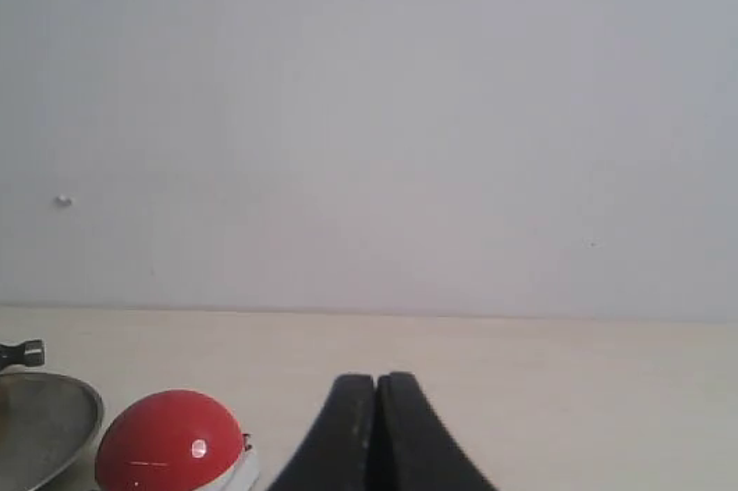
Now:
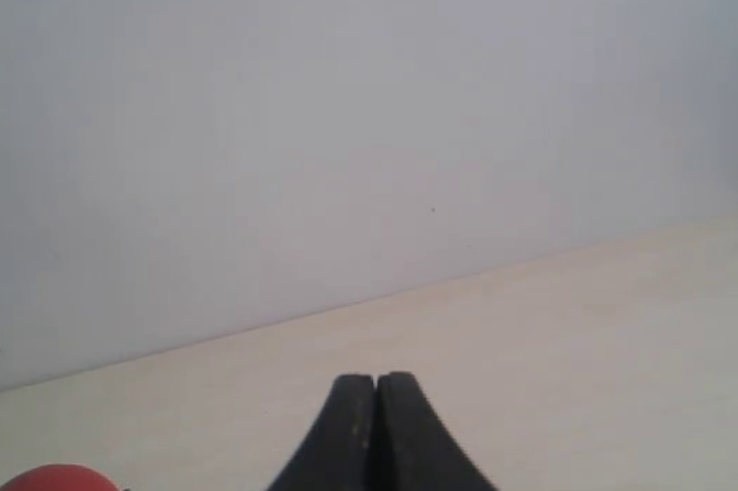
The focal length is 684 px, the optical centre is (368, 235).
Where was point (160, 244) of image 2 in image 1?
[318, 211]
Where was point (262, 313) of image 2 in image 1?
[394, 302]
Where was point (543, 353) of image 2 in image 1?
[684, 423]
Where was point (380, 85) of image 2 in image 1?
[573, 106]
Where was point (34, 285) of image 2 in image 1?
[197, 221]
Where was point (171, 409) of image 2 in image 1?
[293, 369]
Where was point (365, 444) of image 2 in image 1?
on the gripper
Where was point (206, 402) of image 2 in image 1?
[326, 372]
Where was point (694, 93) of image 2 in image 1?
out of view
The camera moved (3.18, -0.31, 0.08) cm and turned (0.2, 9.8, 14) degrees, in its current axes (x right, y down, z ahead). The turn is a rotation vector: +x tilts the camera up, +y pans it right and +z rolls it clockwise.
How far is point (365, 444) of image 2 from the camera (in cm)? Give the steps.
Match in image 1: it moves with the camera, so can't triangulate
Estimated depth ~ 9.2 cm
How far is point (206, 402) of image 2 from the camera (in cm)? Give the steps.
Match in image 1: (326, 372)
Lens distortion: small
With the camera's turn undone = (326, 372) rotated by (-0.2, -9.8, -14) degrees = (243, 398)
Parallax in x = 243 - 206 = 37 px
Pixels from centre = 243 - 368 = -125 px
Depth = (focal length * move right - pixels from centre * move ahead) / parallax = (684 * 3.18 - (-125) * 0.08) / 37 = (2175.12 - (-10)) / 37 = 2185.12 / 37 = 59.1 cm
